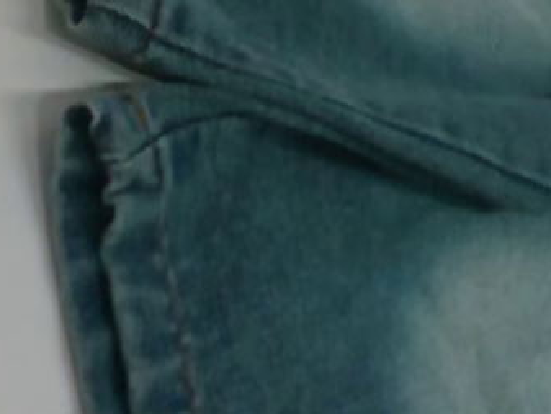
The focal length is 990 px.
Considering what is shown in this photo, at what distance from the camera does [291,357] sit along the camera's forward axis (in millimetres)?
239

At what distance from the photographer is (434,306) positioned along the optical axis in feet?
0.943

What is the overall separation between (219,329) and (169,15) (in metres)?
0.072

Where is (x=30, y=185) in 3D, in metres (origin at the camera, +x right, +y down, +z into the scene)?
(-0.050, -0.004, 0.203)

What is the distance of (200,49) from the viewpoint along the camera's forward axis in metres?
0.228

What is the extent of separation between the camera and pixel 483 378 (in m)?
0.296

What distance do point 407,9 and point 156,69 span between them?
0.123 meters

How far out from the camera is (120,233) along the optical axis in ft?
0.685

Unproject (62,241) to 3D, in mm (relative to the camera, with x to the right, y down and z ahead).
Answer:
(-43, 7, 203)

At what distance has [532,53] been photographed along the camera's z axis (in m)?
0.372

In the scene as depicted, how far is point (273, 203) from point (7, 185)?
7.3cm

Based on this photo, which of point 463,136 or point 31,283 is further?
point 463,136

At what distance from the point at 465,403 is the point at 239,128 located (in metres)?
0.106

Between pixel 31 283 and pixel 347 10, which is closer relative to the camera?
pixel 31 283

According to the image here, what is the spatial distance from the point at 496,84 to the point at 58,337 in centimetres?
20.3

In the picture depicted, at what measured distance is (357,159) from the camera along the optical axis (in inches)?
11.00

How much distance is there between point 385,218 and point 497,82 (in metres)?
0.094

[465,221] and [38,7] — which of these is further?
[465,221]

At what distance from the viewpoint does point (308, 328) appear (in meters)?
0.245

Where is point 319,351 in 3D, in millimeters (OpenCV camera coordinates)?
(11, 35, 247)

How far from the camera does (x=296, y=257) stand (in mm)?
248
